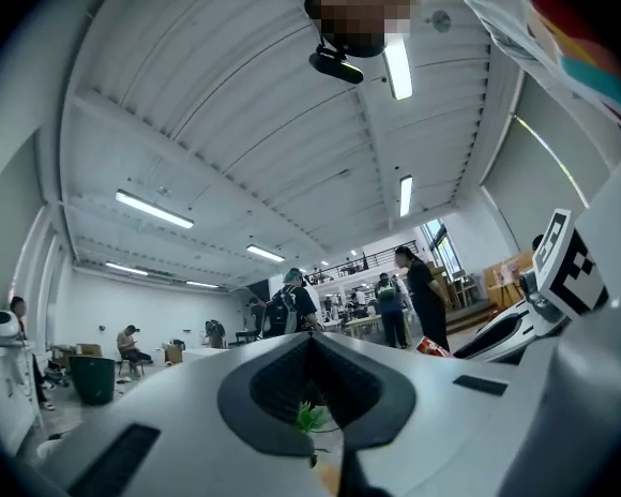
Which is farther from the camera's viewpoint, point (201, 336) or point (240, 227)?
point (201, 336)

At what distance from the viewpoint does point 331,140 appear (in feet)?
5.831

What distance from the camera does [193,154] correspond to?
1.481 meters

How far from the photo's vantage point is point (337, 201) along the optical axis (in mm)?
2930

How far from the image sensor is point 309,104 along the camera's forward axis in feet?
4.398

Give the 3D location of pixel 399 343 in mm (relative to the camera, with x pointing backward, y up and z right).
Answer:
(-2653, -1842, 1754)

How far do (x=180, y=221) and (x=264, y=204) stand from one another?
133.9 cm

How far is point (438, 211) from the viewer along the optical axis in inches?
142.22

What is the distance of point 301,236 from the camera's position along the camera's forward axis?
367.8cm

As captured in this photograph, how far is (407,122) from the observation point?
159.5cm

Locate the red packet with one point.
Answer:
(435,346)

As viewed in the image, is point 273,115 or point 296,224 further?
point 296,224

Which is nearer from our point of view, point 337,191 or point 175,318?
point 337,191

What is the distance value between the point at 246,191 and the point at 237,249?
2.004 m

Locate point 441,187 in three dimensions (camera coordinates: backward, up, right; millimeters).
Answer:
(-2956, 1378, 2936)

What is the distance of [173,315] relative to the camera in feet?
12.122

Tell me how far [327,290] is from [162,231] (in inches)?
185.31

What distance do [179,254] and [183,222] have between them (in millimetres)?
2027
